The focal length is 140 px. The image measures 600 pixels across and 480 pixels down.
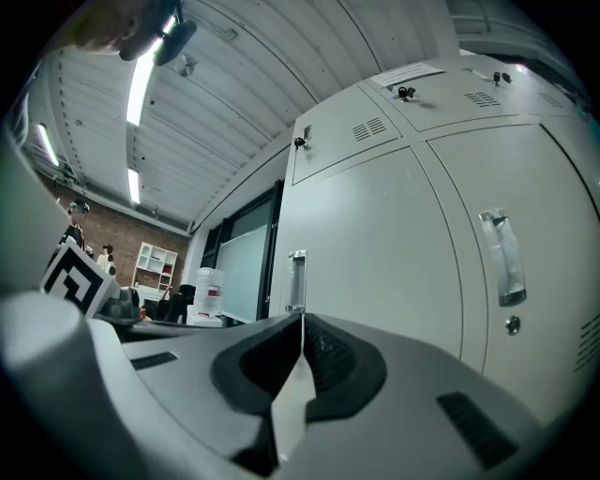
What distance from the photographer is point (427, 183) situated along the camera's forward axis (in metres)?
0.146

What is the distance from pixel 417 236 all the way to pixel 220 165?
2.589 metres

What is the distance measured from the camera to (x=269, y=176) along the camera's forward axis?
1.835m

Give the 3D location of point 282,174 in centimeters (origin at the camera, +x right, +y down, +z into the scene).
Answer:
(-25.2, -89.2, 179.0)

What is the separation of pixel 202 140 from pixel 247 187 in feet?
3.138

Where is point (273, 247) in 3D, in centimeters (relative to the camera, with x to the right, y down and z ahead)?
(-30.1, 6.2, 149.3)

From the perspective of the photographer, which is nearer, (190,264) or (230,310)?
(230,310)

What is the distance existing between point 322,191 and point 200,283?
4.835 ft

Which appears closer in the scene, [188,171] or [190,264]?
[188,171]

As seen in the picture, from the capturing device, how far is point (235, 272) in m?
1.993

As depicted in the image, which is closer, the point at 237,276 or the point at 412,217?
the point at 412,217

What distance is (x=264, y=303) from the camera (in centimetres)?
127.9

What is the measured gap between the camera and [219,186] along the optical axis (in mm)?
2371

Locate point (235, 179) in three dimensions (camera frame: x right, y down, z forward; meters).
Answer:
(-1.070, -1.007, 2.083)

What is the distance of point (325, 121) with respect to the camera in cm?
35.7

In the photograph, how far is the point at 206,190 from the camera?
2456 mm

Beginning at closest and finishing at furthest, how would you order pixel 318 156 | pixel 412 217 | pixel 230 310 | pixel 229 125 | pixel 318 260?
1. pixel 412 217
2. pixel 318 260
3. pixel 318 156
4. pixel 229 125
5. pixel 230 310

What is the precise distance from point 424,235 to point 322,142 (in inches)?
12.71

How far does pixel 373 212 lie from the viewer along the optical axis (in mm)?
187

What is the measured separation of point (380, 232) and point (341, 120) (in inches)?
13.63

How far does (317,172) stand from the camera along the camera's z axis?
0.295 metres

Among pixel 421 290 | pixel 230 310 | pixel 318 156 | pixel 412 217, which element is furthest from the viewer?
pixel 230 310

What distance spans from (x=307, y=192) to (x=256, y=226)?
1959 mm
